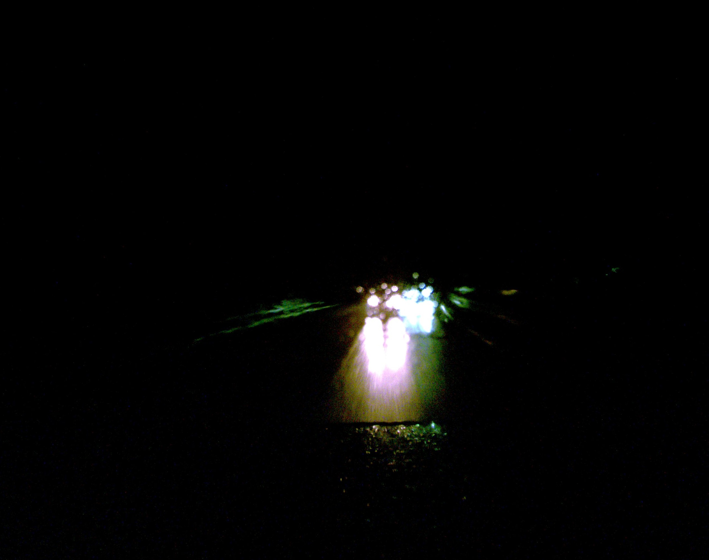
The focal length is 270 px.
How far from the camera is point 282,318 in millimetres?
13800

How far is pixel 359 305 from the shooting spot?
70.2 feet

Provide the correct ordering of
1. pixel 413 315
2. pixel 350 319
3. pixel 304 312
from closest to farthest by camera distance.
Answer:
1. pixel 350 319
2. pixel 413 315
3. pixel 304 312

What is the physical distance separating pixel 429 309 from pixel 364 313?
15.1 feet

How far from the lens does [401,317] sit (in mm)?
13925

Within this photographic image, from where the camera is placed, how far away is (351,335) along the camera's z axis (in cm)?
894

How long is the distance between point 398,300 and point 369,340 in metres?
7.14

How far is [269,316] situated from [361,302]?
1231cm

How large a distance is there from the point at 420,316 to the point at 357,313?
3.59 m

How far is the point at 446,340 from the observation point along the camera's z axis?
808cm

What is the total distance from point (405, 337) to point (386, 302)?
648 cm

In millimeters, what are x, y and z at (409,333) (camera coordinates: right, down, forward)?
(1930, 1872, 9435)

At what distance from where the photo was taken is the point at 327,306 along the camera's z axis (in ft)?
67.3

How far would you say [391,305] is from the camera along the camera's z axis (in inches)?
598

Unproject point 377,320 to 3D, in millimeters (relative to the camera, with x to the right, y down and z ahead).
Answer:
(1131, 1956, 13206)

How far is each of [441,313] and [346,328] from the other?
664cm

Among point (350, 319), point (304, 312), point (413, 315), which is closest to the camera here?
point (350, 319)

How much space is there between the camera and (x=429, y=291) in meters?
28.3

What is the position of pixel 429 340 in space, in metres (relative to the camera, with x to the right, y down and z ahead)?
(2.30, 1.85, 8.26)

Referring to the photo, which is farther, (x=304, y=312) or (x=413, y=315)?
(x=304, y=312)

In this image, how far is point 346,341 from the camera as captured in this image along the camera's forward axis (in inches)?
319
